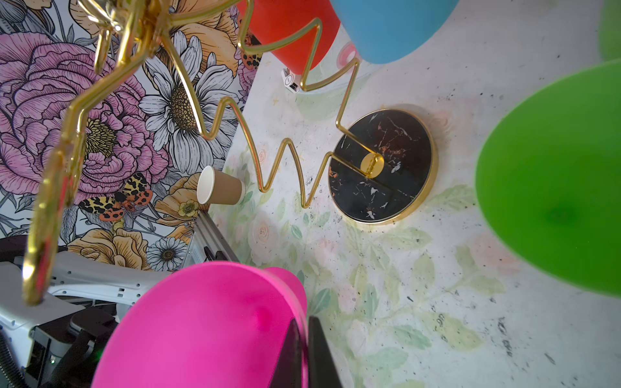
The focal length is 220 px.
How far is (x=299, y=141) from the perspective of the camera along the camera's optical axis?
453mm

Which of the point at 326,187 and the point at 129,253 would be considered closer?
the point at 326,187

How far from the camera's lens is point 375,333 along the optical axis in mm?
289

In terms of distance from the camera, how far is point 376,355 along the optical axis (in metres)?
0.283

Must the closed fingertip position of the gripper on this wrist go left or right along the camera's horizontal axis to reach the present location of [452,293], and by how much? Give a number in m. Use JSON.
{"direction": "right", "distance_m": 0.164}

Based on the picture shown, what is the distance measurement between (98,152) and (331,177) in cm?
58.4

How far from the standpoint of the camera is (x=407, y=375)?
0.840 ft

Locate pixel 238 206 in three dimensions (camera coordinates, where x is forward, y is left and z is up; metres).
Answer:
(0.575, 0.173, -0.003)

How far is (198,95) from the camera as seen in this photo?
617mm

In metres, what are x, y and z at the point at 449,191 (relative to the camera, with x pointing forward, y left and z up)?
(0.257, -0.171, 0.015)

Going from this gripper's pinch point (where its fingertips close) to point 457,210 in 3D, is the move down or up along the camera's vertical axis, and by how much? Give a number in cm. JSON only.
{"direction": "up", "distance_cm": 4.5}

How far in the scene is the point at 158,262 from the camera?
0.734 metres

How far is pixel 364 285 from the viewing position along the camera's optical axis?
31.0cm

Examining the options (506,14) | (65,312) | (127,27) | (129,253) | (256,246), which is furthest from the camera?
(129,253)

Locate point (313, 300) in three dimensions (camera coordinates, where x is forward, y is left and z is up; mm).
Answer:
(366, -16, -150)

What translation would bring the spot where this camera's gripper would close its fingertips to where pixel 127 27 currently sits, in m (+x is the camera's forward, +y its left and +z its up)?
(0.004, 0.079, 0.126)

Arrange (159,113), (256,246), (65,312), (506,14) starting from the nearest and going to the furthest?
(506,14) < (65,312) < (256,246) < (159,113)

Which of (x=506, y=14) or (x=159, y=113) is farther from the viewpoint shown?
(x=159, y=113)

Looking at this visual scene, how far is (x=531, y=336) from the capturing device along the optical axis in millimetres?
196

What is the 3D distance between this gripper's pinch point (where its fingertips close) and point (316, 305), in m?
0.286

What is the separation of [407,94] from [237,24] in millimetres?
554

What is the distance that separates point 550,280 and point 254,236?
1.516ft

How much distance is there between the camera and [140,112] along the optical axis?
553mm

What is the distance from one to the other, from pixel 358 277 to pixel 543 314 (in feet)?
0.602

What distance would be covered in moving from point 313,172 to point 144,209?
54.9 centimetres

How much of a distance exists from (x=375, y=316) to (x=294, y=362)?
262 millimetres
